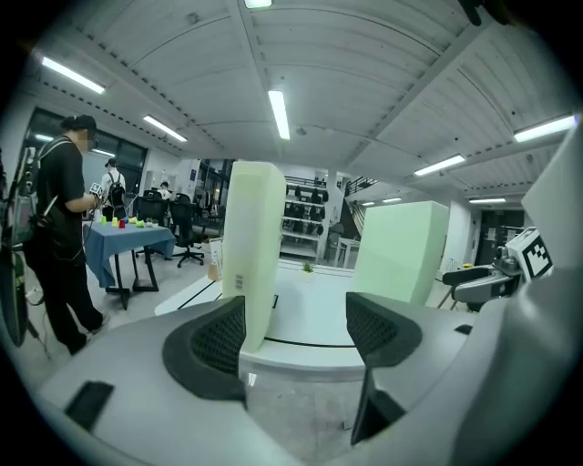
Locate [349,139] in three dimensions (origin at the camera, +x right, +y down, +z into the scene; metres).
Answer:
(1.209, -1.949, 2.575)

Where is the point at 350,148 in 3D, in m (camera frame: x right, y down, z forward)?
(1.366, -1.946, 2.925)

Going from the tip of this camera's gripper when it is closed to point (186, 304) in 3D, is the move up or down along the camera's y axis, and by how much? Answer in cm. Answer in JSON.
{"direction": "down", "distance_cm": 14.7}

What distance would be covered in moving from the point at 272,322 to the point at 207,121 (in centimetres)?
380.7

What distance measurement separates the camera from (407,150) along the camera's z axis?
2233 millimetres

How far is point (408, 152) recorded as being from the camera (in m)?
2.284

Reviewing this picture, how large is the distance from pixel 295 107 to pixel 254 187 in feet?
8.660

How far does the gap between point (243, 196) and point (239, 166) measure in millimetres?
51

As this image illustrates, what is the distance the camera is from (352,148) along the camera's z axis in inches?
113.72

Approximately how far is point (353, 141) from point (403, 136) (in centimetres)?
103.5

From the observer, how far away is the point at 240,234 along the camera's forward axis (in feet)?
0.658

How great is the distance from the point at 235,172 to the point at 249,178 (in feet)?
0.087

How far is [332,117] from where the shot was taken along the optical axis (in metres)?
2.015

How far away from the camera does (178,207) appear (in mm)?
1733

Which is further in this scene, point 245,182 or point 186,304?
point 186,304

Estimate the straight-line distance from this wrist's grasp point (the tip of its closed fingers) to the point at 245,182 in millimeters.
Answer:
175

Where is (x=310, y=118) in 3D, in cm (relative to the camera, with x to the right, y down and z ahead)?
(30.5, -205.7, 215.4)

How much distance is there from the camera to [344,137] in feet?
8.327

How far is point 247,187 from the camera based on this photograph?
20.0 centimetres

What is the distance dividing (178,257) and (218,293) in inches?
105.97

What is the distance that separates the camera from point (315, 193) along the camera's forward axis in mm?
3332
